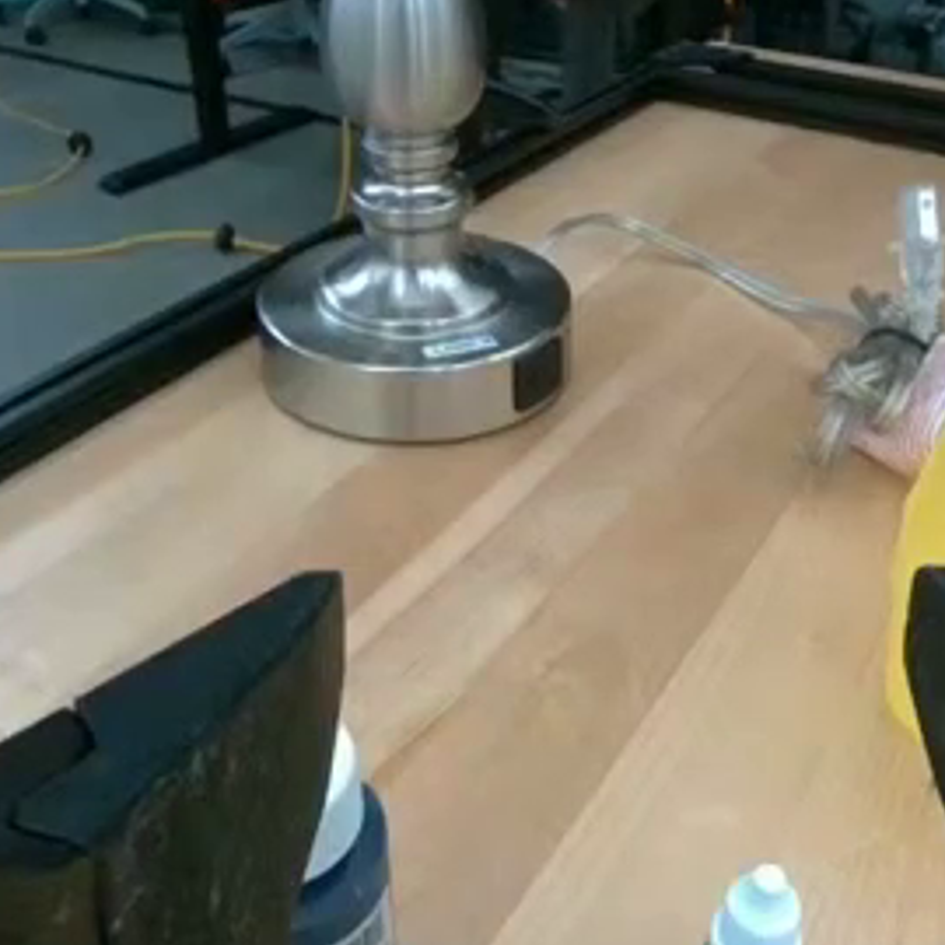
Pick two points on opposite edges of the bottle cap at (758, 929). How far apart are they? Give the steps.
True size: about 1.7 cm
Edge pixels: (712, 929), (799, 929)
Size in the image = 799 - 712 = 87 px
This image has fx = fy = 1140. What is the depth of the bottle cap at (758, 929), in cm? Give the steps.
Depth = focal length * true size / size in the image = 1140 * 1.7 / 87 = 22.3 cm
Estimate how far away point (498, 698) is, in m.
0.31
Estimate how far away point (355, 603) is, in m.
0.34
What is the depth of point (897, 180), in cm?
65.9
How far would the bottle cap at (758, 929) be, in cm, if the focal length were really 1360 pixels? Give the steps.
Depth = focal length * true size / size in the image = 1360 * 1.7 / 87 = 26.6 cm
